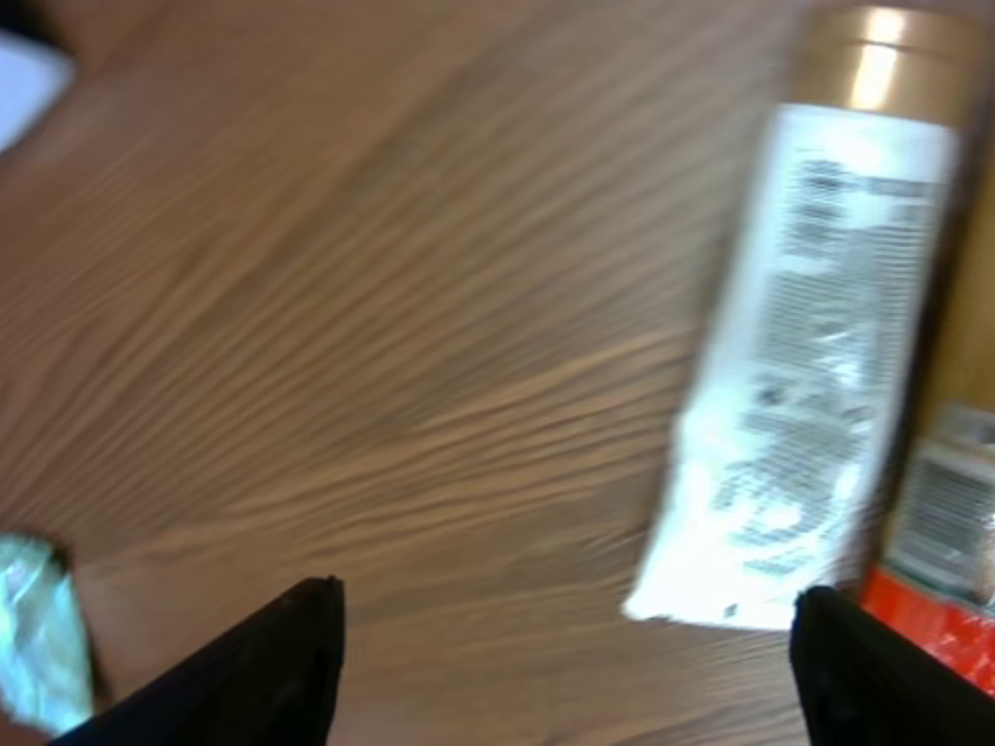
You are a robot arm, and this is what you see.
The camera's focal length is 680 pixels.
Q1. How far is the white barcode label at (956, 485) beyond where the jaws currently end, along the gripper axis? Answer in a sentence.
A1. The along-axis distance from the fingertips to the white barcode label at (956, 485) works out to 9.8 centimeters.

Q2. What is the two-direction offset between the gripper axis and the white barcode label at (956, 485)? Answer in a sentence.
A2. The alignment correction needed for the white barcode label at (956, 485) in the tool frame is 11.6 centimeters right and 4.5 centimeters down.

